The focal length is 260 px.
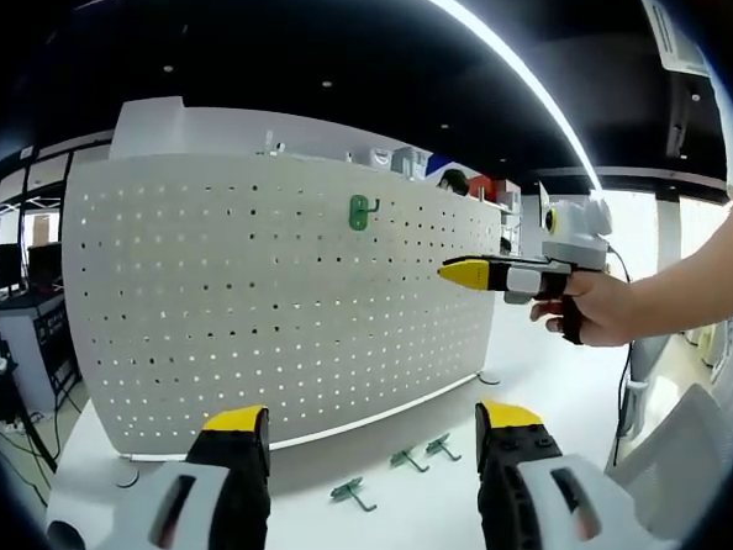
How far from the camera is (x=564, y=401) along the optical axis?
371 millimetres

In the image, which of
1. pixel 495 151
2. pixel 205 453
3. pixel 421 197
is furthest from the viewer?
pixel 495 151

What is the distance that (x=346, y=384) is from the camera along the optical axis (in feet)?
1.117

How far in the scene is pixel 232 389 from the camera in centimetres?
25.7

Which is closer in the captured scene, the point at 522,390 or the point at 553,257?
the point at 553,257

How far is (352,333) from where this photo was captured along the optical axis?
0.335 meters

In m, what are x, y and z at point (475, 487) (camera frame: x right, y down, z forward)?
(0.134, 0.259, 0.219)

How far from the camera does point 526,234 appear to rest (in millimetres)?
4608

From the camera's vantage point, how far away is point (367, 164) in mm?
2860

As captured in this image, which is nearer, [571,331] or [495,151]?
[571,331]

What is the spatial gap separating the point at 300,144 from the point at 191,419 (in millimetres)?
2888

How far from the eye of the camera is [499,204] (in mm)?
4229

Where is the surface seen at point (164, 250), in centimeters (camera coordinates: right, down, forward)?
(-20.4, -2.7, 20.5)

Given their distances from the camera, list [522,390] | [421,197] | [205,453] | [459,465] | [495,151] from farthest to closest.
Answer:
1. [495,151]
2. [522,390]
3. [421,197]
4. [459,465]
5. [205,453]

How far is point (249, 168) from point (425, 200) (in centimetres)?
25.0

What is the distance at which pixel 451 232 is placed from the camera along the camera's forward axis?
414 mm

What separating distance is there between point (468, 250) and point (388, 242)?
18.2 cm

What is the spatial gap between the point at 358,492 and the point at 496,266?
0.292 m

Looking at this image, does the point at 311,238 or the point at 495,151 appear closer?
the point at 311,238

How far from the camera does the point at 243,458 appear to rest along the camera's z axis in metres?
0.062

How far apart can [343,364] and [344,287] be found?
0.104 m

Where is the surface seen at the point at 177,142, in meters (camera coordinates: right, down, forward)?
(-1.895, -1.356, 1.852)

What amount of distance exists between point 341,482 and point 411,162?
300.7 centimetres
